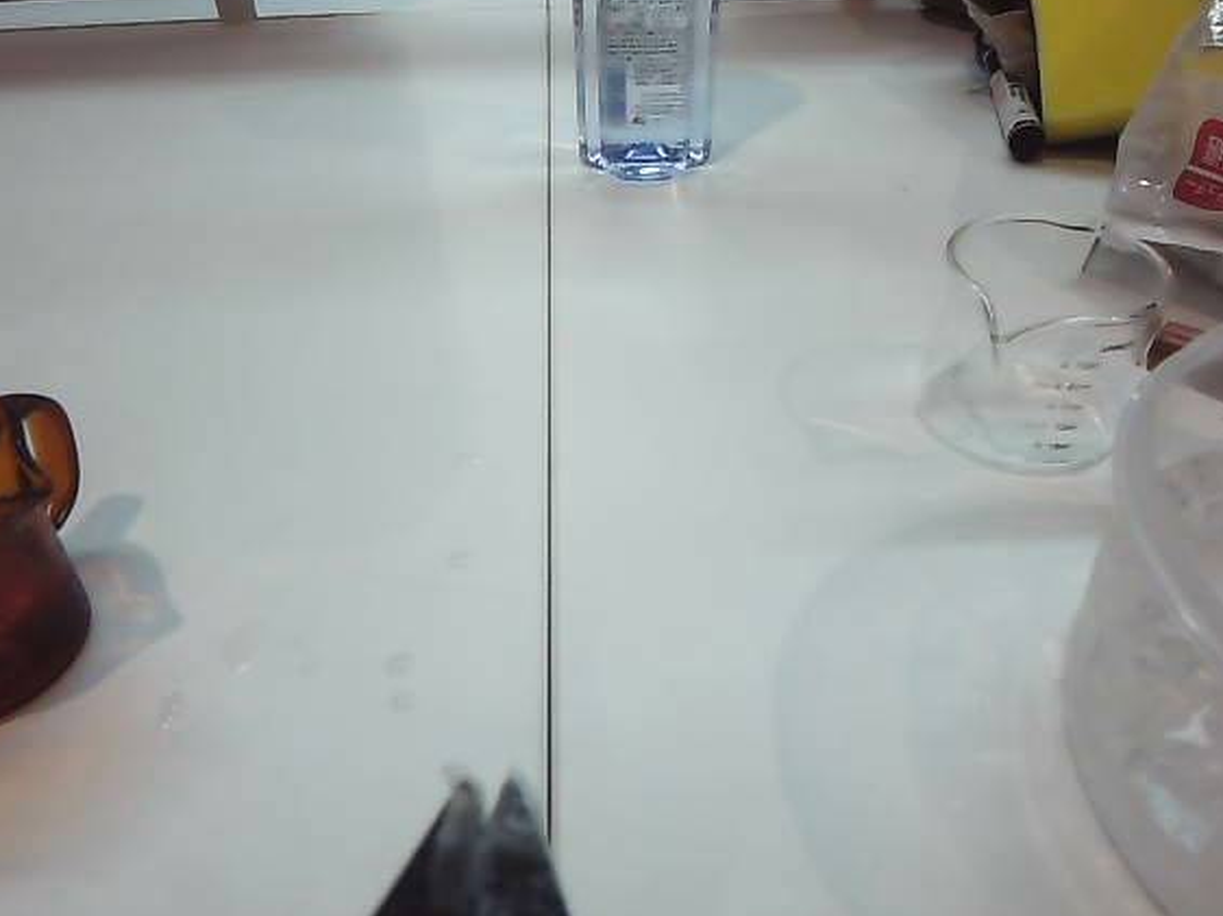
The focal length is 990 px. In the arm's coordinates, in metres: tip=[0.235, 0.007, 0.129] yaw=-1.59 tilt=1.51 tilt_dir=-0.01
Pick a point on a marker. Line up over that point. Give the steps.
Marker: pixel (1019, 122)
Spot straight below the gripper: below the picture
Error right in the picture ≈ 0.194 m
Error up in the picture ≈ 0.390 m
Picture right, in the arm's axes = (cos(yaw), sin(yaw)) = (cos(-1.59), sin(-1.59)) = (-0.019, -1.000)
Picture up, in the arm's axes = (-sin(yaw), cos(yaw)) = (1.000, -0.019)
Move = error right × picture right + error up × picture up = 0.194 × (-0.019, -1.000) + 0.390 × (1.000, -0.019) = (0.386, -0.201) m
Goal = tip + move = (0.235, 0.007) + (0.386, -0.201) = (0.621, -0.194) m
Distance to move = √(0.386² + (-0.201)²) = 0.435 m
Lined up to begin with (within 0.02 m)? 0.435 ≥ 0.02, so no
